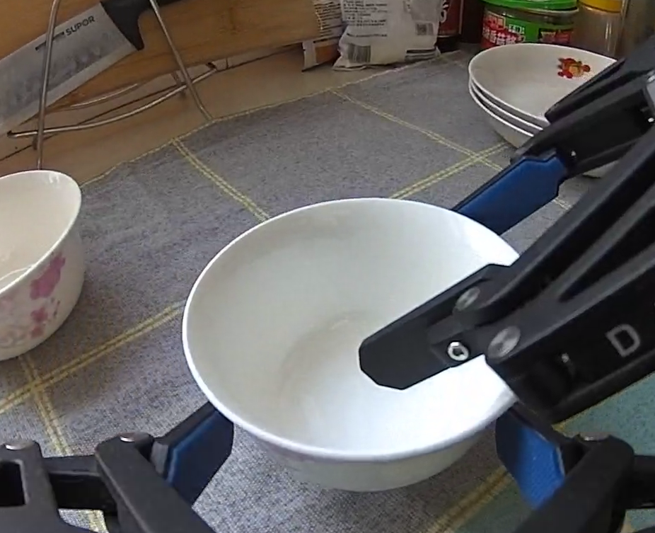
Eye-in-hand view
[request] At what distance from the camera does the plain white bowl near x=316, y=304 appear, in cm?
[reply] 19.0 centimetres.
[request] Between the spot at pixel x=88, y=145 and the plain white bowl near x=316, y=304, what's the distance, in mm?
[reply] 303 millimetres.
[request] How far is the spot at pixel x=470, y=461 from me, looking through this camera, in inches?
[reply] 7.2 inches.
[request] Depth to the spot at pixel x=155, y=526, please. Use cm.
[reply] 6.8 centimetres.
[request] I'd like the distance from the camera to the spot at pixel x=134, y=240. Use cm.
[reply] 29.3 centimetres.
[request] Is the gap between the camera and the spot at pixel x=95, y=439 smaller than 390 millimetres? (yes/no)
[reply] Yes.
